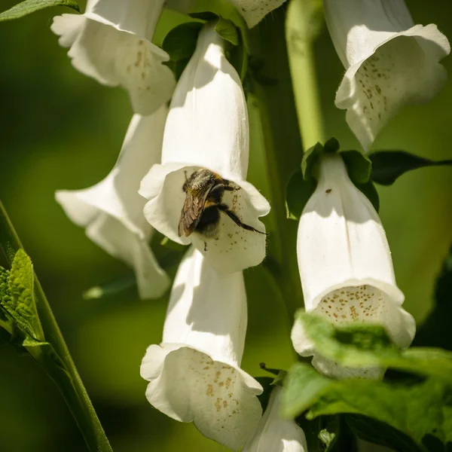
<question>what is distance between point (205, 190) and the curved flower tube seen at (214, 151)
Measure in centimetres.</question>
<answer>1.2cm</answer>
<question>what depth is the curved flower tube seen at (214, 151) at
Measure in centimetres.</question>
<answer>25.2cm</answer>
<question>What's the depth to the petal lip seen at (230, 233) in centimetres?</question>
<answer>26.1cm</answer>
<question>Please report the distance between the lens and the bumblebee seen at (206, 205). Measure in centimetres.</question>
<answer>25.8cm</answer>
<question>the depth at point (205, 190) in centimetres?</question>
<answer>26.0cm</answer>
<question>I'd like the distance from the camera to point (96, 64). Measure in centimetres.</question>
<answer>27.0cm</answer>
